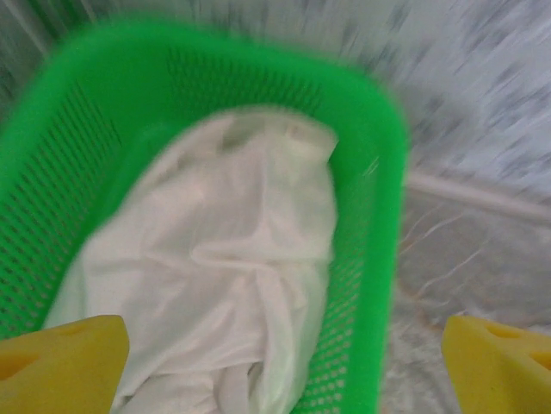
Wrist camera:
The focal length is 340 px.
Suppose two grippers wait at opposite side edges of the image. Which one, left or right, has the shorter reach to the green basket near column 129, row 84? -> left
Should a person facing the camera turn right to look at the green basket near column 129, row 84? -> yes
